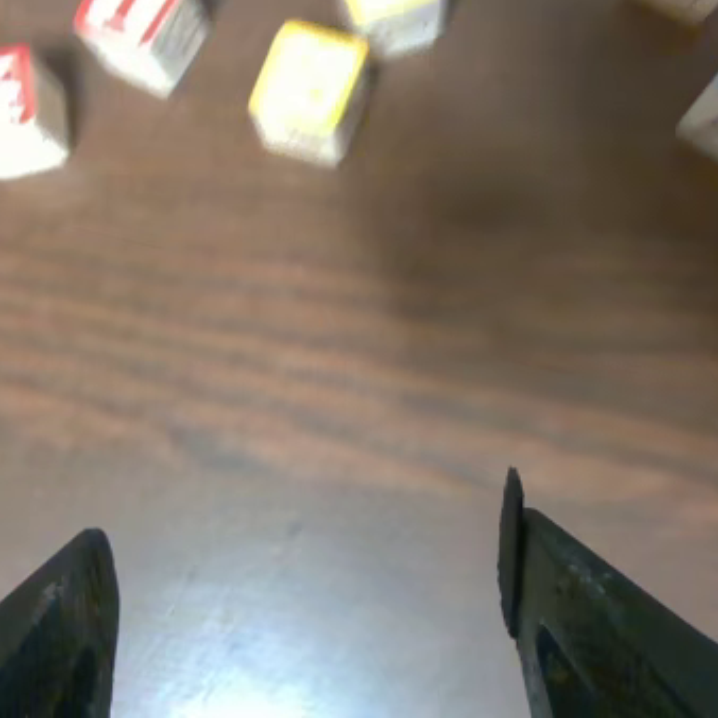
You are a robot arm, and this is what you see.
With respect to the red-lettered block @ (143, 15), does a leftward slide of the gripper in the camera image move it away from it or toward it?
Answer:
Toward it
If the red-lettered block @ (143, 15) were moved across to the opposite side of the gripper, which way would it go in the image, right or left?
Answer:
Right
